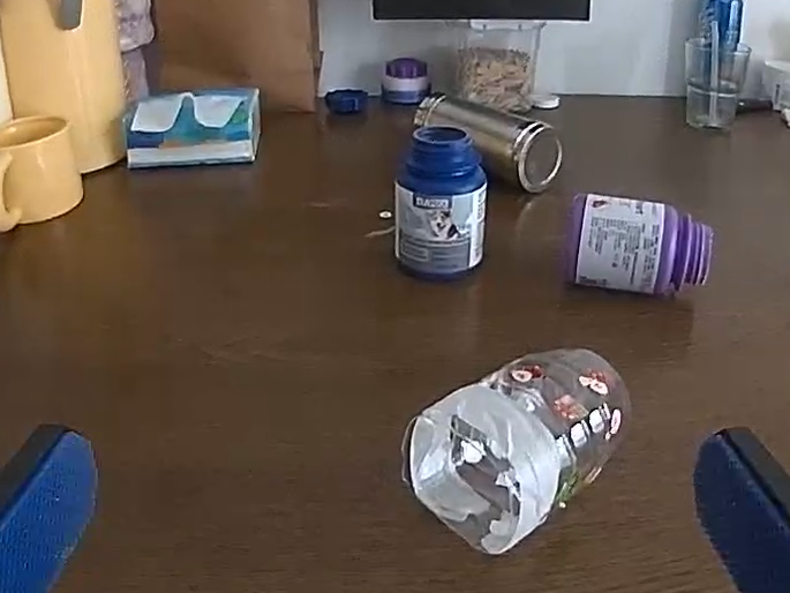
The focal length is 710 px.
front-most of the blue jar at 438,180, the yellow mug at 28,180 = blue jar
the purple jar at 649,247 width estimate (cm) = 6.2
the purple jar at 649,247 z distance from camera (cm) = 44.0
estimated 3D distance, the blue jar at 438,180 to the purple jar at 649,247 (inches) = 5.7
